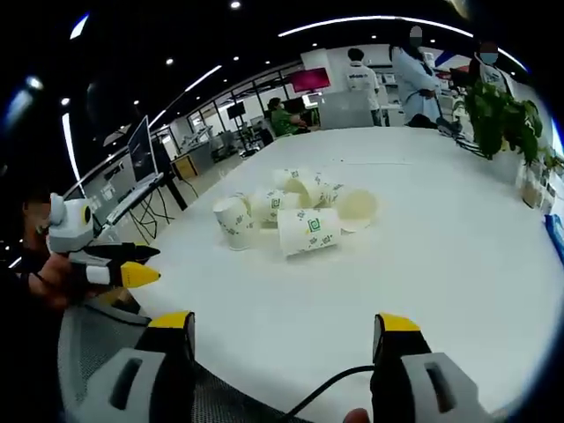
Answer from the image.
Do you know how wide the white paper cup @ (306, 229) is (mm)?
It measures about 58 mm.
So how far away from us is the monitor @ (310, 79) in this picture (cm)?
I'd say 212.2 cm.
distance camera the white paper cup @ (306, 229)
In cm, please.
24.6 cm from the camera.
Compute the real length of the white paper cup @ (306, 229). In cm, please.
8.3 cm.
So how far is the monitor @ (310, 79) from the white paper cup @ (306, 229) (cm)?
Around 289.7 cm.
